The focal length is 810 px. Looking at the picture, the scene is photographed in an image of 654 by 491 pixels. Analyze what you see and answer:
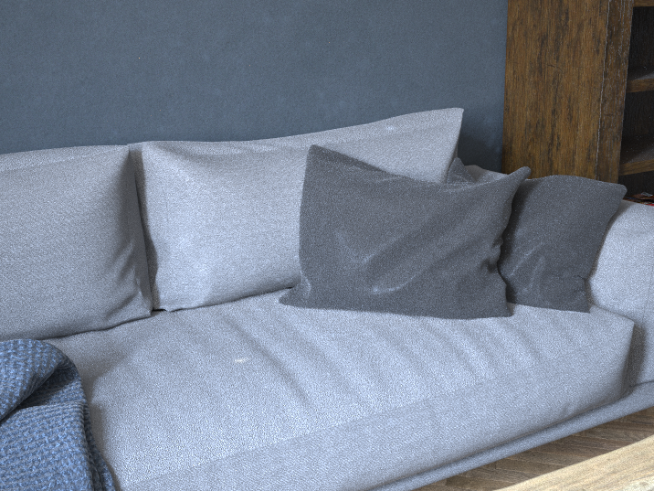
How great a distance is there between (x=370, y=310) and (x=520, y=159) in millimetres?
997

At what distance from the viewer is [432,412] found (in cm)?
149

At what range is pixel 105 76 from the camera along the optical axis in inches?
78.4

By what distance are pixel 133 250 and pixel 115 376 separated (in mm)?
368

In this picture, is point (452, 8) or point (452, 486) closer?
point (452, 486)

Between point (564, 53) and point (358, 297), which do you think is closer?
point (358, 297)

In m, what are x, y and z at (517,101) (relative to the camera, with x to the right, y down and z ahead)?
(0.58, -0.43, 2.48)

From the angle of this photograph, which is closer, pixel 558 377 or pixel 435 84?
pixel 558 377

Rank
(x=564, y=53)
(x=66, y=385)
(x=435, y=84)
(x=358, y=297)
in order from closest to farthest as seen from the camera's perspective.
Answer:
(x=66, y=385) → (x=358, y=297) → (x=564, y=53) → (x=435, y=84)

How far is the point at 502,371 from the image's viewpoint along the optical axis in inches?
62.5

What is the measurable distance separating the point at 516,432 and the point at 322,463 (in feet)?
1.38

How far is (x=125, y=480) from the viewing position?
1.26 meters

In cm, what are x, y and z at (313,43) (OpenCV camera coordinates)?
(-3, -54, 222)

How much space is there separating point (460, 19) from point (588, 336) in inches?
44.5

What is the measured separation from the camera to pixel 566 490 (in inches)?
34.6

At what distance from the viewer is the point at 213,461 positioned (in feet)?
4.32

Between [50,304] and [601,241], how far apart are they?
121cm

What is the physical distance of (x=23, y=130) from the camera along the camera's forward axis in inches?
76.0

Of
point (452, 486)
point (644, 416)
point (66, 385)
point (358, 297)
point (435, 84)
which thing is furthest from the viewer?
point (435, 84)

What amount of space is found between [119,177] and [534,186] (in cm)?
93

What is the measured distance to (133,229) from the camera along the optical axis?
1.80m

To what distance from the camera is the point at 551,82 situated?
92.2 inches

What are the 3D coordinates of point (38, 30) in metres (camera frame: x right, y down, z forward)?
(-0.66, -0.49, 1.90)
